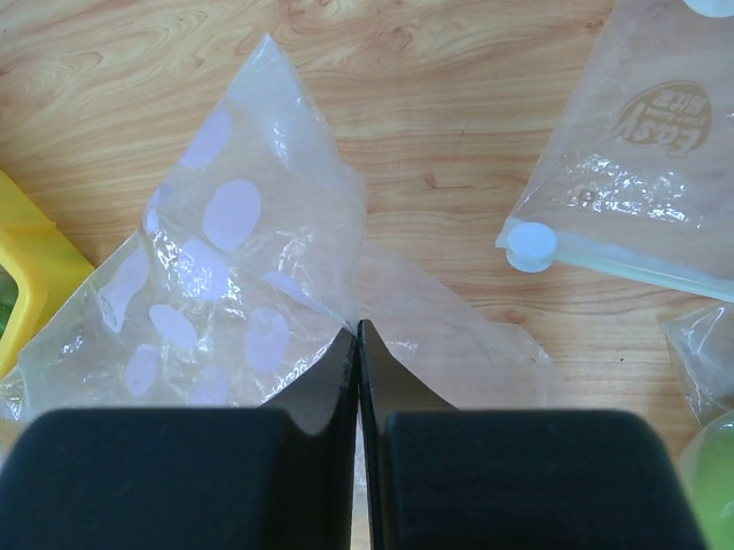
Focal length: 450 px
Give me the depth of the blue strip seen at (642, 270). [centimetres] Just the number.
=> 13.8
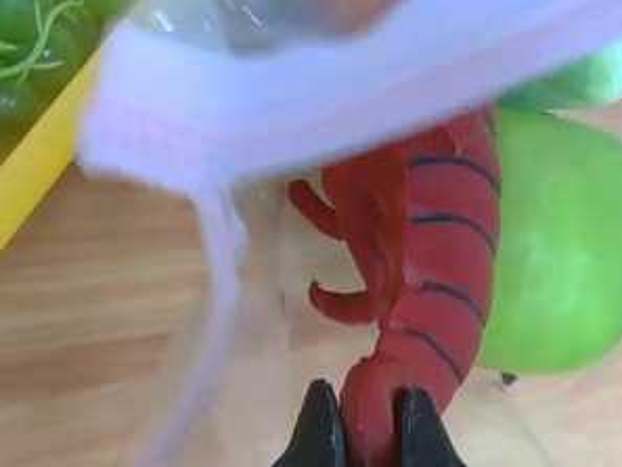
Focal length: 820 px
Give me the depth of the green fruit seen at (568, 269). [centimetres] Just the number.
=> 21.5
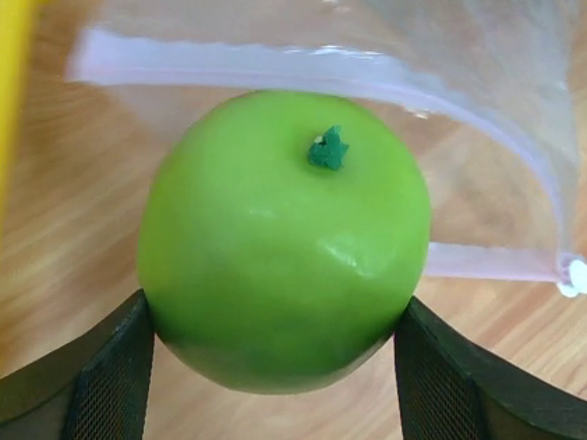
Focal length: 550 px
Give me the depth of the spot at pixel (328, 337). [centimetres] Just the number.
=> 11.8
